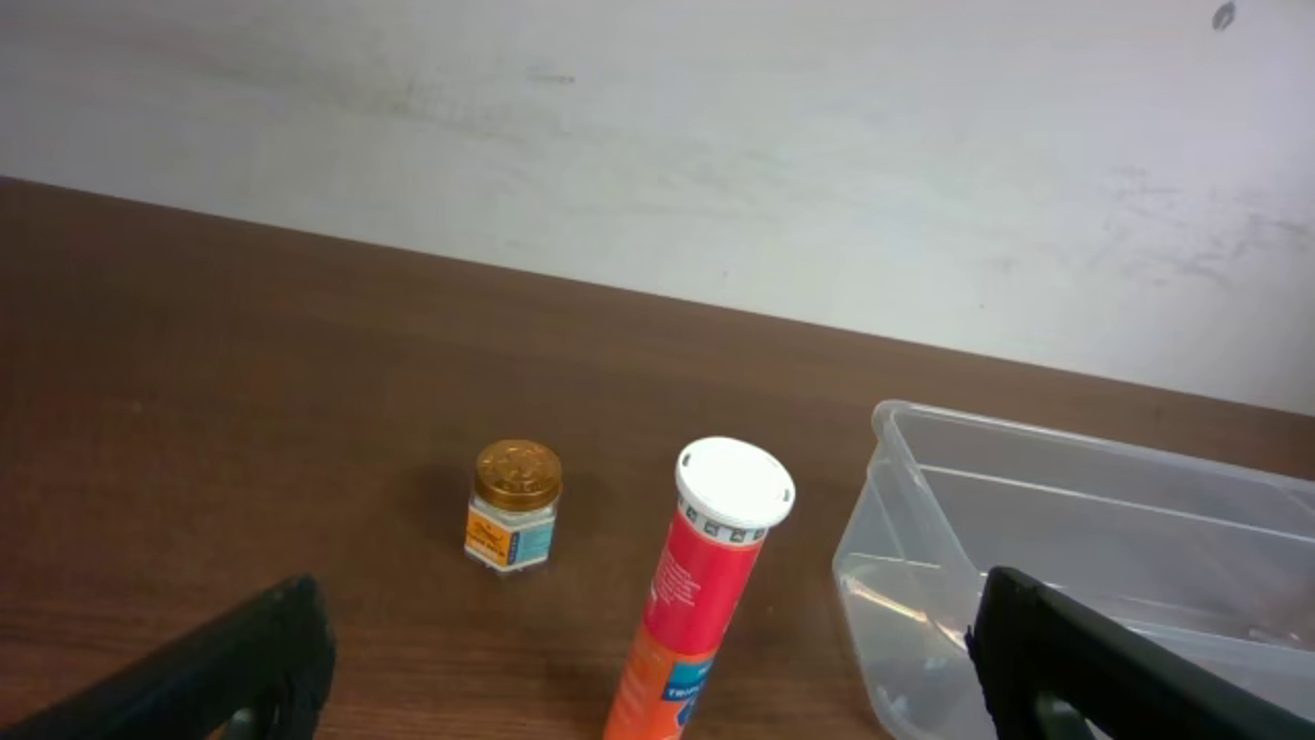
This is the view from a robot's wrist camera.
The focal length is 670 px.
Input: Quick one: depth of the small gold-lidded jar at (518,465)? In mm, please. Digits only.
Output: 300
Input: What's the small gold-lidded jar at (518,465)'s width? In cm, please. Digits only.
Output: 3.8
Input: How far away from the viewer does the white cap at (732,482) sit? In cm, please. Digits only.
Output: 18.1
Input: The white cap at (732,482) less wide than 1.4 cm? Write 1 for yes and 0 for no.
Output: 0
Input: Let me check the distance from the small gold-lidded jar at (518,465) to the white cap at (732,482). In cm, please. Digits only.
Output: 14.6
